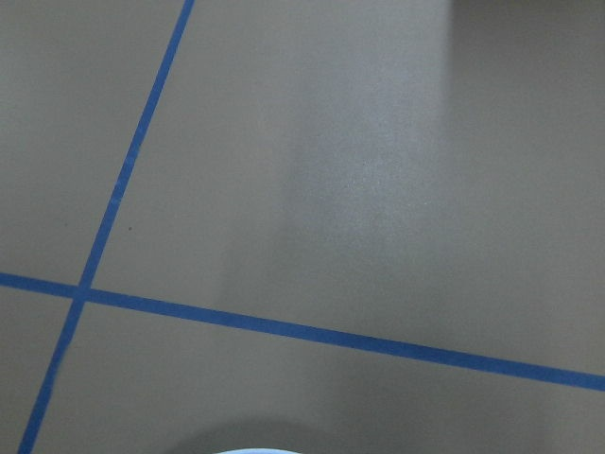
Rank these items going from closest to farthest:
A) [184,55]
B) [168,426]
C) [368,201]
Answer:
1. [168,426]
2. [368,201]
3. [184,55]

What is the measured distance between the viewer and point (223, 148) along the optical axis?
0.37 meters

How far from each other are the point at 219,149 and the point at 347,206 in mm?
119

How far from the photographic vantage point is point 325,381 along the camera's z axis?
0.30m

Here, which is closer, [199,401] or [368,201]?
[199,401]

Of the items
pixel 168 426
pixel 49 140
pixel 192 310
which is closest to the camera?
pixel 168 426

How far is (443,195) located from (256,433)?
22.4cm

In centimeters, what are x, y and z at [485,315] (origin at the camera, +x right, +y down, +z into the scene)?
(13.0, 6.5, 31.4)

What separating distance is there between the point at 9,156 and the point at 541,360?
17.84 inches

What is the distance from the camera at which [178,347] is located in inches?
12.41

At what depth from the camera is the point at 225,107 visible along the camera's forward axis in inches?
15.22

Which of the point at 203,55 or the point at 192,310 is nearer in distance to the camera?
the point at 192,310

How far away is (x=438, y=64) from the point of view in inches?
15.45

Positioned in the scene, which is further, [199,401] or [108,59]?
[108,59]

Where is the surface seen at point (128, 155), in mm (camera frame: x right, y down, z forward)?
(-150, -60, 374)

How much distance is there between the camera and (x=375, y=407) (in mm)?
296

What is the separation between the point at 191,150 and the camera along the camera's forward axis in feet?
1.22

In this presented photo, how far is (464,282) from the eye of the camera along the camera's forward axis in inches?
12.70

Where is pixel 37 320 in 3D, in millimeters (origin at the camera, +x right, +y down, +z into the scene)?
(-199, 71, 327)

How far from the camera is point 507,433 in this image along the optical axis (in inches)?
11.28

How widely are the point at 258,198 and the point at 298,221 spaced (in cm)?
3.9

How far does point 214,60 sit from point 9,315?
0.27m

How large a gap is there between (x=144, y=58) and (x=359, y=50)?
0.661 feet
